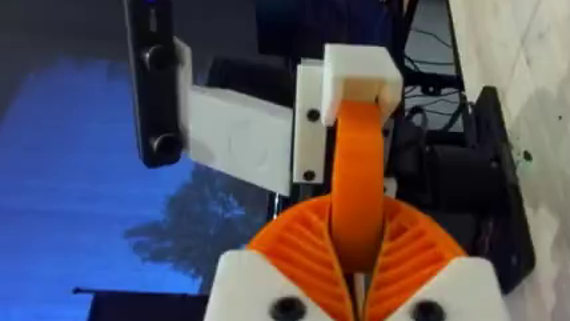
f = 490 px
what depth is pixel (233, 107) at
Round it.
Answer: 0.3 metres
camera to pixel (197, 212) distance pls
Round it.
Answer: 2.9 metres
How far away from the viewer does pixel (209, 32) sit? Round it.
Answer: 3.7 metres
